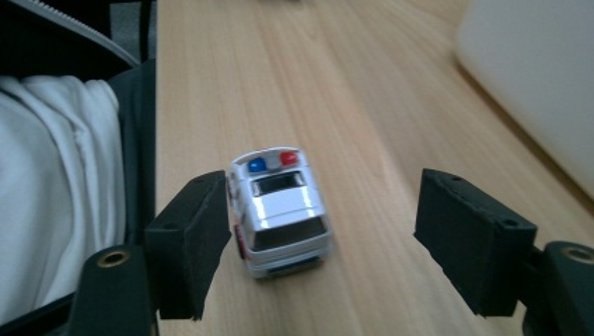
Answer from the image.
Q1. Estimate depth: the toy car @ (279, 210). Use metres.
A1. 0.11m

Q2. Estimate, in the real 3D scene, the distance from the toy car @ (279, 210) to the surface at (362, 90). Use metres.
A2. 0.13m

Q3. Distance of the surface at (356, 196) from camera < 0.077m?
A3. no

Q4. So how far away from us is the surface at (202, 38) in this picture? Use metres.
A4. 0.24m

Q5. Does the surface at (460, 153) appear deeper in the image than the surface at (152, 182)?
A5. no

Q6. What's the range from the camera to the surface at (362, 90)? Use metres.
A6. 0.21m

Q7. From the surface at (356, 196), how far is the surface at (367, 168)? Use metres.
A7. 0.02m

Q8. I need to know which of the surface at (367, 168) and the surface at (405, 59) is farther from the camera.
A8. the surface at (405, 59)

